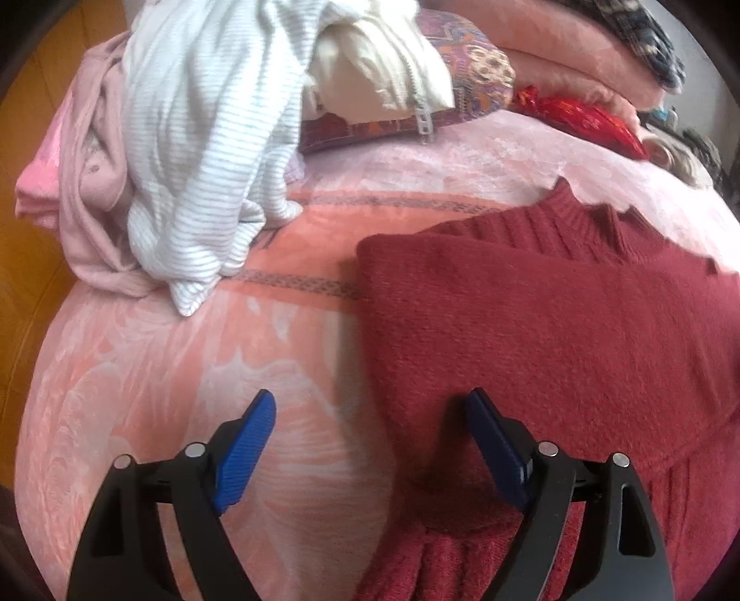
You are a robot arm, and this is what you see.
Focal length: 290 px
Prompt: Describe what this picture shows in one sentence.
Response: A two-fingered gripper with blue pads is held over a partly folded dark red sweater on a pink patterned bed cover, with a pile of other clothes behind it.

Prompt: Give me the range from the camera to the red sweater seen at [555, 333].
Response: 12.7 cm

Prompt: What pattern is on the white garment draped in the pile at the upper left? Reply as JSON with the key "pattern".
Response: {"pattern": "stripes"}

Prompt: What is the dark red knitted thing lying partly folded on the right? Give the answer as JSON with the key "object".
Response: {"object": "sweater"}

